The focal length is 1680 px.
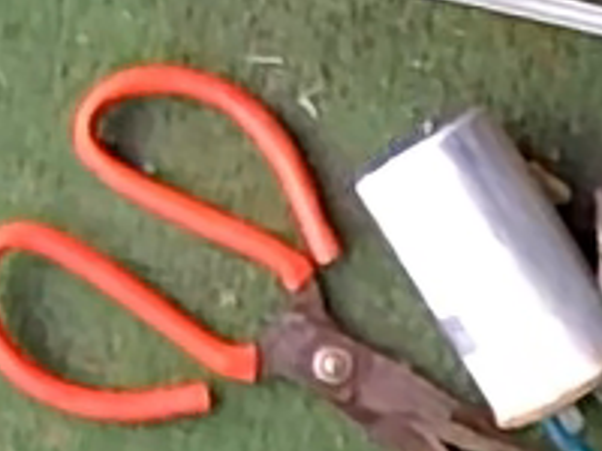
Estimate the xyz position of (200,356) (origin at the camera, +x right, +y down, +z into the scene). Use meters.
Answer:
(-0.033, 0.043, 0.551)

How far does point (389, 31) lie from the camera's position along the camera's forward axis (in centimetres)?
57.6

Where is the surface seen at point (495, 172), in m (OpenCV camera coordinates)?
(0.060, -0.017, 0.529)

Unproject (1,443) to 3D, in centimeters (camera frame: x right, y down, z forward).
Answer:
(-9.9, 7.2, 55.4)

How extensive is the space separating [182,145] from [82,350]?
76 millimetres

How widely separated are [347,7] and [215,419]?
14.7 centimetres

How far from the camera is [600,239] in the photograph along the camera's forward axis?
0.531 m

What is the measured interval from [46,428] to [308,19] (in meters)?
0.165

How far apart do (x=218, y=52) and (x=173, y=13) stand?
22mm

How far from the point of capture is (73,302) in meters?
0.561

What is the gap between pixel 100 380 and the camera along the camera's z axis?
0.555 m

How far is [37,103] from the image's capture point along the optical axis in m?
0.574

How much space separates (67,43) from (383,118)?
0.112 metres

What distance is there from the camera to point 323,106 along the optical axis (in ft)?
1.866

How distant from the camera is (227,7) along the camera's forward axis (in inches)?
22.68

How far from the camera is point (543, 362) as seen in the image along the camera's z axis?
0.524 m

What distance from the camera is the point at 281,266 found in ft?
1.832

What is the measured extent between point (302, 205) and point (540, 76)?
3.77 inches
